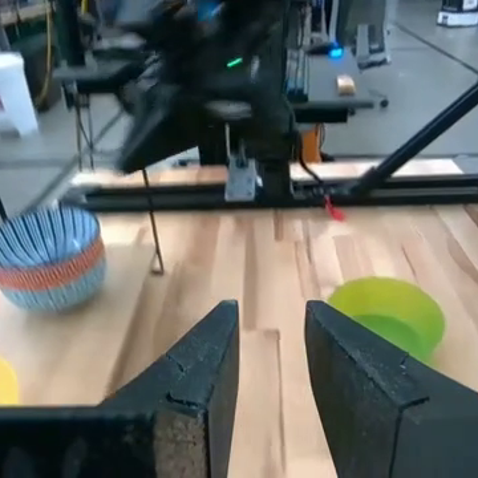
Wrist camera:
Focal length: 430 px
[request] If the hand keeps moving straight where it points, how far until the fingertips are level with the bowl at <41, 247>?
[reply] 0.355 meters
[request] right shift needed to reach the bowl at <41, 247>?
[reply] Nope
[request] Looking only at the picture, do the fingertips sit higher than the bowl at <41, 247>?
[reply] Nope
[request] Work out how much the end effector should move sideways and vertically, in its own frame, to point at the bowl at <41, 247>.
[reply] Left by 0.228 meters; down by 0.114 meters
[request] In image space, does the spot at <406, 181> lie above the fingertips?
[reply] Yep
